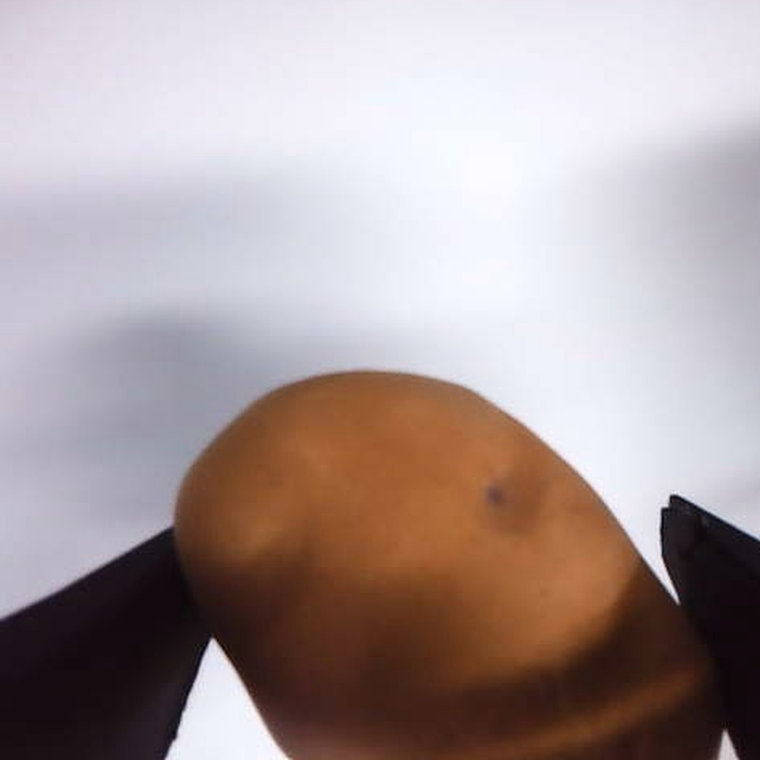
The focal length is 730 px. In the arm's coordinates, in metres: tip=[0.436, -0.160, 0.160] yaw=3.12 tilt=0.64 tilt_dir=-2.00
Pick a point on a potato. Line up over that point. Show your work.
Potato: at (437, 574)
Where the gripper would land: (448, 522)
Offset right in the picture ~ -0.013 m
Offset up in the picture ~ -0.007 m
Picture right, in the arm's axes = (cos(yaw), sin(yaw)) = (cos(3.12), sin(3.12)) = (-1.000, 0.022)
Picture up, in the arm's axes = (-sin(yaw), cos(yaw)) = (-0.022, -1.000)
Move = offset right * picture right + offset up * picture up = -0.013 * (-1.000, 0.022) + (-0.007) * (-0.022, -1.000) = (0.013, 0.007) m
New position = tip + move = (0.436, -0.160) + (0.013, 0.007) = (0.449, -0.153) m
Distance to move = sqrt(0.013**2 + 0.007**2) = 0.015 m
Lined up before moving (within 0.02 m)? 0.015 < 0.02, so yes
